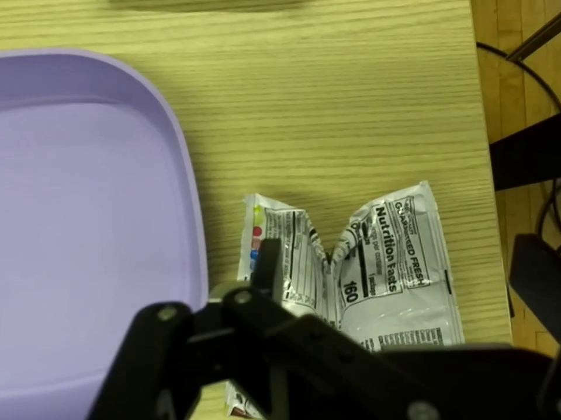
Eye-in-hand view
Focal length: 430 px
Estimate the distance from the camera to pixel (61, 144).
(A) 244 mm
(B) 475 mm
(C) 926 mm
(D) 125 mm
(A) 244 mm
which is nearer, pixel (184, 158) or pixel (58, 103)
(A) pixel (184, 158)
(B) pixel (58, 103)
(A) pixel (184, 158)
Taking depth into account, what's the distance between pixel (87, 282) and the purple plate seen at (49, 234)?
(A) 33 mm
(B) 23 mm
(C) 49 mm
(A) 33 mm
What's the distance from my viewpoint to the purple plate seen at (49, 234)?
(A) 363 mm
(B) 242 mm
(B) 242 mm
Where along the depth axis is pixel (48, 58), counting from the camera?
(A) 477 mm
(B) 1034 mm
(C) 220 mm
(C) 220 mm
Work out how far pixel (1, 40) is from the camera's viewpoint.
(A) 73 mm
(B) 110 mm
(C) 166 mm
(D) 250 mm
(D) 250 mm
how about pixel (87, 282), is it farther than 400 mm from the camera
(A) No
(B) Yes
(A) No
Tell me if pixel (176, 167) is beyond 510 mm from the camera.
(A) No
(B) Yes
(A) No
